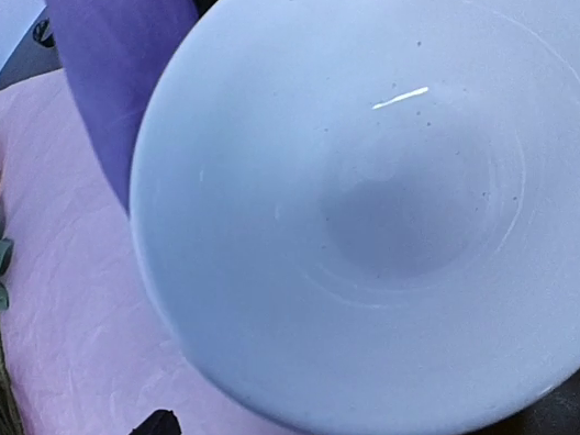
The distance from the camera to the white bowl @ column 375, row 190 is 4.0 in.
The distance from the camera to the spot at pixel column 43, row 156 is 9.4 in.
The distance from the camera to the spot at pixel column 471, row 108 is 3.6 in.
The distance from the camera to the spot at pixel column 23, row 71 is 13.0 in.
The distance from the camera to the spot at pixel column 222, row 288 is 3.2 in.
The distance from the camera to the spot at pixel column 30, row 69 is 12.5 in.
